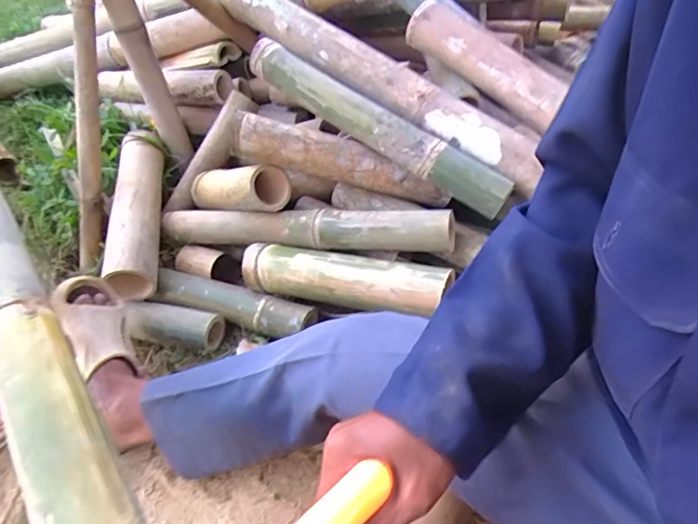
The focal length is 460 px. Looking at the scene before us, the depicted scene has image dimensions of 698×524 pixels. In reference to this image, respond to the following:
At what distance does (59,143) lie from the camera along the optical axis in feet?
3.436

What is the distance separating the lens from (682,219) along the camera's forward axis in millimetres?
213

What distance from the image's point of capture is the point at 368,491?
0.913ft

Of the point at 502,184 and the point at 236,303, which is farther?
the point at 236,303

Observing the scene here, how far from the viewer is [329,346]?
493mm

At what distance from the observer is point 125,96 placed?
104.0 cm

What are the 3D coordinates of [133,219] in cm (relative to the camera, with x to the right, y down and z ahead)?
(-38.0, -7.4, 80.7)

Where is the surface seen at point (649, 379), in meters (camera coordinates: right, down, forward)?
(0.165, 0.065, 0.251)

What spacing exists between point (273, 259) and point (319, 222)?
97 mm

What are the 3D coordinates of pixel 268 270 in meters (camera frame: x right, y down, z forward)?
(-0.134, 0.015, 0.760)

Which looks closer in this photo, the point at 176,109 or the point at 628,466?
the point at 628,466

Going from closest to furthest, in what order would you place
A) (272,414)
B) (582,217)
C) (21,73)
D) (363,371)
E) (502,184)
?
(582,217) → (363,371) → (272,414) → (502,184) → (21,73)

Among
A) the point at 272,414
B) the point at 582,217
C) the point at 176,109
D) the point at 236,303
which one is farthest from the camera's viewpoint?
the point at 176,109

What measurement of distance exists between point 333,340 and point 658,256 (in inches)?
12.93

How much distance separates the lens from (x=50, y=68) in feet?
4.054

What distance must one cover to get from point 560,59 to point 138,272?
3.387 ft

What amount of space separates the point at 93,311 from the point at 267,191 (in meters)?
0.325

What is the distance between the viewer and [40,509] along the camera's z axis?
1.227 ft

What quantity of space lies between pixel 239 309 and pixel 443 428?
1.784 ft

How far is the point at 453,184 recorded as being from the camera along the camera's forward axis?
0.674 meters

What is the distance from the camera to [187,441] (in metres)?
0.593

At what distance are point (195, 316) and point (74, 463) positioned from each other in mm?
383

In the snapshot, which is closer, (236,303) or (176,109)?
(236,303)
